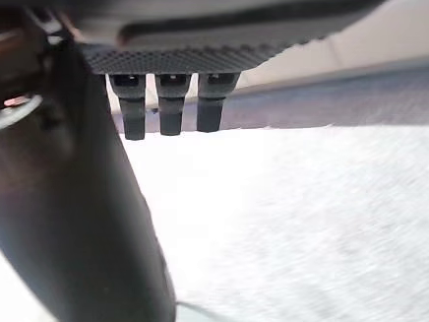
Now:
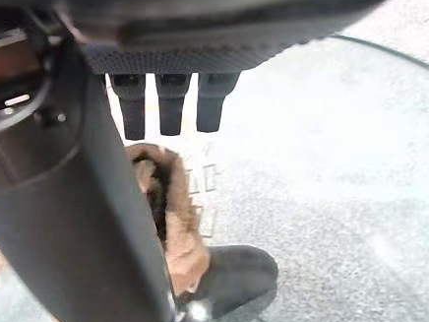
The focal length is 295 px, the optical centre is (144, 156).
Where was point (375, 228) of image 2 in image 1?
out of view
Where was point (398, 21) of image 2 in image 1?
[389, 179]
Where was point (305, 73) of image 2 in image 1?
[302, 230]
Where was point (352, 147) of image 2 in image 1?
out of view
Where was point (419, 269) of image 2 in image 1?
out of view
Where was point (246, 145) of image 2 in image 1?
[249, 319]
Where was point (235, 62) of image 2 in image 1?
on the gripper
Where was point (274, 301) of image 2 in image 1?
out of view
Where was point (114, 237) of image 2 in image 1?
on the gripper
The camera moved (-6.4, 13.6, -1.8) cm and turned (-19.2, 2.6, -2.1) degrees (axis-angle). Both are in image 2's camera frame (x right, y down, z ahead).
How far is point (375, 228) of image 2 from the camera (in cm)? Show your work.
Match in image 1: out of view, so can't triangulate
Estimated depth ≈ 44.0 cm
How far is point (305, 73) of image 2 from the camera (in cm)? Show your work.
Match in image 1: (302, 230)
Lens distortion: small
Corrected for the turn = (302, 230) rotated by (19.2, -2.6, 2.1) degrees = (280, 134)
Disparity in y = 134 − 73 = 61 px
Pixels from centre = 134 − 156 = -22 px
Depth = (focal length × move down − pixels from centre × move ahead) / disparity = (295 × 13.6 − (-22) × (-1.8)) / 61 = (4012 − 39.6) / 61 = 3972.4 / 61 = 65.1 cm
